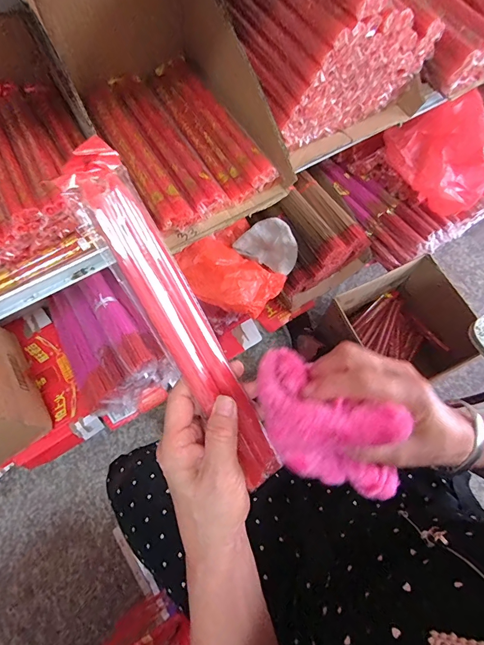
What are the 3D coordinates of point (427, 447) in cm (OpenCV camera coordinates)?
(12.8, 8.6, 24.4)

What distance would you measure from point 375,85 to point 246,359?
2.737 feet

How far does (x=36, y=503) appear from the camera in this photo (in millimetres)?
1119

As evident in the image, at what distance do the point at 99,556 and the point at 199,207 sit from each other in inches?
42.26

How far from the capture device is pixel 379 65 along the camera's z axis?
58.1 cm

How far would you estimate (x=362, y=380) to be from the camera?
0.757 ft

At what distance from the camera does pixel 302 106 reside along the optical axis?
0.57 metres

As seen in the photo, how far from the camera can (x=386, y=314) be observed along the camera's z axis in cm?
118.1

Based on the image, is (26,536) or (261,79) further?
(26,536)

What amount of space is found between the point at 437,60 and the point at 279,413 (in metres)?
0.81

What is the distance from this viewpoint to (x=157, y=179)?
1.850 feet

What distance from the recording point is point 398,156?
1.02 m

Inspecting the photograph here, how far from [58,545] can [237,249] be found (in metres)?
1.04

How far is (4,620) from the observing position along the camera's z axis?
3.411 ft

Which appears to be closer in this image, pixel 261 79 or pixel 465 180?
pixel 261 79

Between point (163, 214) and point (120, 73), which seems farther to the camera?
point (120, 73)

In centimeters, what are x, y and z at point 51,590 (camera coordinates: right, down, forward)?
(-56.7, 79.7, 105.4)

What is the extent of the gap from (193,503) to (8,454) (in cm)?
93.8

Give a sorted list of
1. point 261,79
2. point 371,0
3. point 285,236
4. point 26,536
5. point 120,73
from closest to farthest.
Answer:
1. point 371,0
2. point 261,79
3. point 120,73
4. point 285,236
5. point 26,536

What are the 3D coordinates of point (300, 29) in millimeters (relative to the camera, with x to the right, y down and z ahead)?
(88, -437, 533)

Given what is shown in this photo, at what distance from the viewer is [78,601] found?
1.04 meters

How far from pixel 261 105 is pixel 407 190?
0.66 m

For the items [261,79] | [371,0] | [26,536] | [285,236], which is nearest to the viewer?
[371,0]
